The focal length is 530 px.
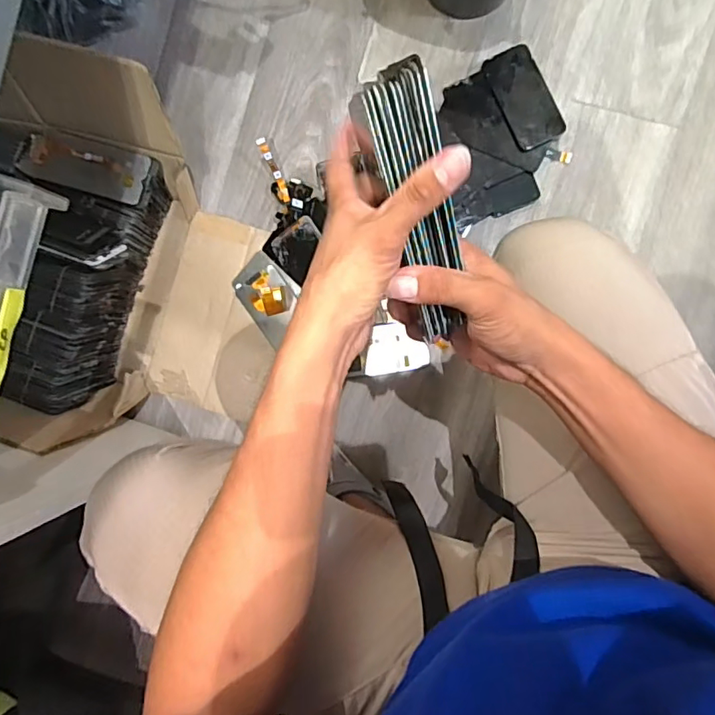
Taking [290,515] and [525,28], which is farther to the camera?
[525,28]

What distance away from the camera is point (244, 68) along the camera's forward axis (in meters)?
0.810

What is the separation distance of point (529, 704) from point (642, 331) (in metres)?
0.316

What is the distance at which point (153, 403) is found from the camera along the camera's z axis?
2.765 ft

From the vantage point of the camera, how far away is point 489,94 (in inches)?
29.95

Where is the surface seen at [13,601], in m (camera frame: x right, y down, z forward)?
(-0.494, 0.351, 0.763)

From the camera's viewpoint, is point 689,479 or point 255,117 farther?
point 255,117

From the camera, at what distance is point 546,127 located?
74.0 cm

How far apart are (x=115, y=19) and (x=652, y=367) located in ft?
2.852

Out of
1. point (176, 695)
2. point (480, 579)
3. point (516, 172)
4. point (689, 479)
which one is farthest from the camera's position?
point (516, 172)

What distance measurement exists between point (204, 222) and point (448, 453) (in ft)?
1.668

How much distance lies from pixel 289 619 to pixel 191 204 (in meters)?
0.641

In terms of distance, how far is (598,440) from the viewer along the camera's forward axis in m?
0.368

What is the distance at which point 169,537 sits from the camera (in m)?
0.365

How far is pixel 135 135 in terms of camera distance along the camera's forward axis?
707 mm

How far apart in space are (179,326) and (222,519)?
0.557m

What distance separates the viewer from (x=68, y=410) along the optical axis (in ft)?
2.356

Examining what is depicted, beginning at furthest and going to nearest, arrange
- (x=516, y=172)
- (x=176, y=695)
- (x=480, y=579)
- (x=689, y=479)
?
(x=516, y=172)
(x=480, y=579)
(x=689, y=479)
(x=176, y=695)

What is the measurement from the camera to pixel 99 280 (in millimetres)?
706

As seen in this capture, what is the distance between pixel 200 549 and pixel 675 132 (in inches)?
31.84

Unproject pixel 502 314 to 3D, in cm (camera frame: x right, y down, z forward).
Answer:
(9.2, -2.7, 33.5)

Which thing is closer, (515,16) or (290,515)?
(290,515)

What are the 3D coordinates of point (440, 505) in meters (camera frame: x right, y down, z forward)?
(0.125, 0.222, 0.799)
